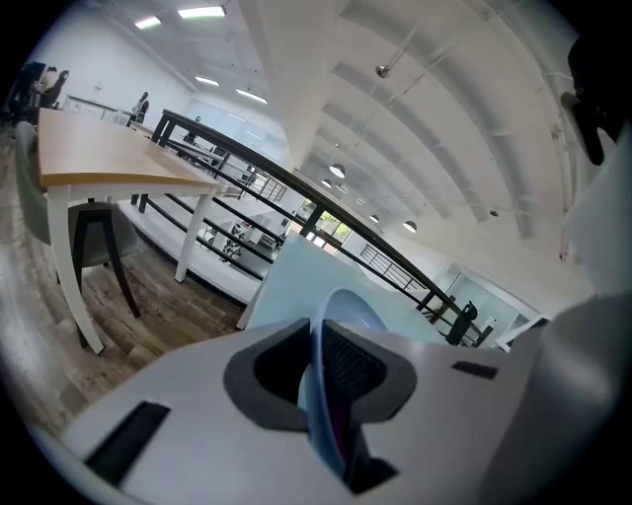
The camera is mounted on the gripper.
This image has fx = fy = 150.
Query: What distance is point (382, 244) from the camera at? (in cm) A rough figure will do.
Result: 104 centimetres
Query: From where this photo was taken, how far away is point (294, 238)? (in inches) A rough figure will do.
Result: 27 inches
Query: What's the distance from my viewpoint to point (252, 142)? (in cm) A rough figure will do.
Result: 428 centimetres
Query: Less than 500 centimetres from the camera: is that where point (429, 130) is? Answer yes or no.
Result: yes
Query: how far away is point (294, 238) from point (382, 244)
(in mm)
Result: 691 millimetres
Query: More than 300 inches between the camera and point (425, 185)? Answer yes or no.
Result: no
